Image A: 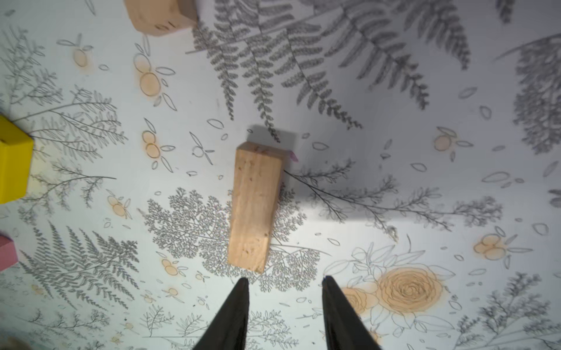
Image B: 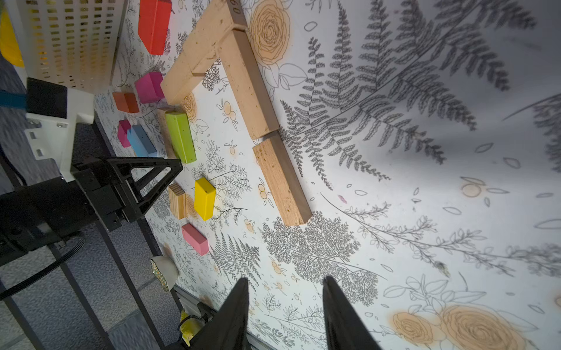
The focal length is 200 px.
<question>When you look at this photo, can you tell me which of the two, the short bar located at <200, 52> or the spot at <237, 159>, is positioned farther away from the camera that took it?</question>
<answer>spot at <237, 159></answer>
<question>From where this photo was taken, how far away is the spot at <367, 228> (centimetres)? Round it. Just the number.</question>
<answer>15</answer>
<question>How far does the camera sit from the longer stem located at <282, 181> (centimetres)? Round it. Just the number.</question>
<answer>17</answer>
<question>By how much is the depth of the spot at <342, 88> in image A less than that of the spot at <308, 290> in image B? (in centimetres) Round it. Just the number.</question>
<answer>13</answer>
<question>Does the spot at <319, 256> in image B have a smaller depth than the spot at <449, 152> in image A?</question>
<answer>no</answer>
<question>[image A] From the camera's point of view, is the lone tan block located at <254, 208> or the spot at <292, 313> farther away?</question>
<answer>spot at <292, 313></answer>
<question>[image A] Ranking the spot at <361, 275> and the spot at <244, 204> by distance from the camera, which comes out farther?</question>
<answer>spot at <361, 275></answer>
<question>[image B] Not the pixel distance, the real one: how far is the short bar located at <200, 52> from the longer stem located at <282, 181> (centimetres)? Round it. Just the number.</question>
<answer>13</answer>
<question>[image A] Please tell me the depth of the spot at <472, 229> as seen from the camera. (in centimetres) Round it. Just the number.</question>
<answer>11</answer>
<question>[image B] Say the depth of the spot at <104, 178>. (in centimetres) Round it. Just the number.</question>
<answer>22</answer>
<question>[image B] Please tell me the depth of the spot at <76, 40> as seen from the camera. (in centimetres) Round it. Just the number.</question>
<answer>25</answer>
